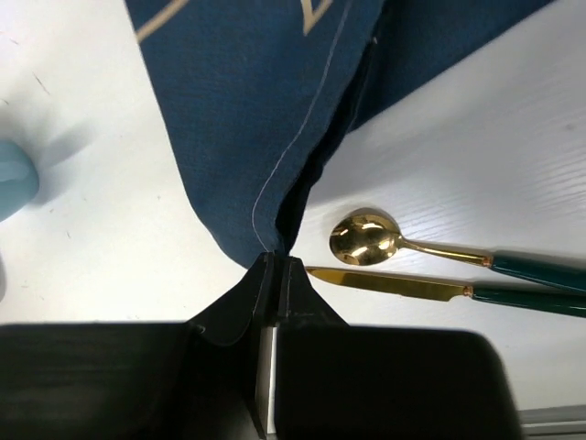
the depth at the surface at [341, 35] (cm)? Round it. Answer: It's about 19 centimetres away.
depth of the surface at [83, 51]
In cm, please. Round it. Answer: Approximately 25 centimetres.
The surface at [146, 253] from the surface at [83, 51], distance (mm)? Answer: Around 162 millimetres, point to point.
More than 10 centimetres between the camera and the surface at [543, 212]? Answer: yes
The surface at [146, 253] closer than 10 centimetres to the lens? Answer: no
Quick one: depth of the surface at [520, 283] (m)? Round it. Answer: It's 0.23 metres away.
